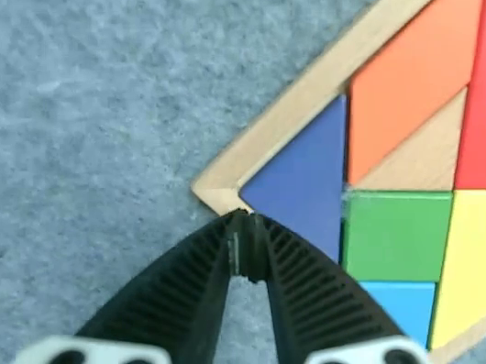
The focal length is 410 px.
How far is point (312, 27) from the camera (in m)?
0.13
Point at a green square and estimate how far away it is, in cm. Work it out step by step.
Position in the image: (396, 230)
Opposite edges: (345, 235), (446, 236)
Apparent size = √((446 - 345)² + (236 - 235)²) = 101 px
Actual size ≈ 3.4 cm
Depth = focal length · actual size / apparent size = 410 · 3.4 / 101 = 13.8 cm
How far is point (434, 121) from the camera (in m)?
0.13
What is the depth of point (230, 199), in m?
0.14
